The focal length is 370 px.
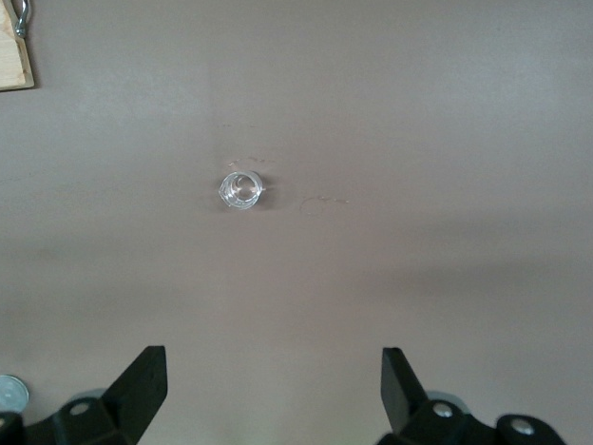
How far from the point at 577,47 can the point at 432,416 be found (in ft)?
1.89

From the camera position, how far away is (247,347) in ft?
1.91

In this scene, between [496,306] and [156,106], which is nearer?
[156,106]

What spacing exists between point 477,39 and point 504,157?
162 mm

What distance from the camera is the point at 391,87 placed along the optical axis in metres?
0.49

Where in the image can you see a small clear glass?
(240, 189)

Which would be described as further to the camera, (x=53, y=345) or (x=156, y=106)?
(x=53, y=345)

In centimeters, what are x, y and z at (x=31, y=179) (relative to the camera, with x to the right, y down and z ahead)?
(-38.2, -6.2, 53.2)

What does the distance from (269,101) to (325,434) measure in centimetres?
53.9

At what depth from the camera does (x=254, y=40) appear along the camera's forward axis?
0.48 metres

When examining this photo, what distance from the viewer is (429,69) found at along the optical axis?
0.49 meters

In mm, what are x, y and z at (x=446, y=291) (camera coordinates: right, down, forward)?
(227, 105, 553)

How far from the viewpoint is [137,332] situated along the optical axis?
0.58m

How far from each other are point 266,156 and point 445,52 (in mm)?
276

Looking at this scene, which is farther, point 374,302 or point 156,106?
point 374,302

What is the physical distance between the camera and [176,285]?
561mm

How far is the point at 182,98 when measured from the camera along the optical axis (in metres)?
0.50

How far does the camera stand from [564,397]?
587mm
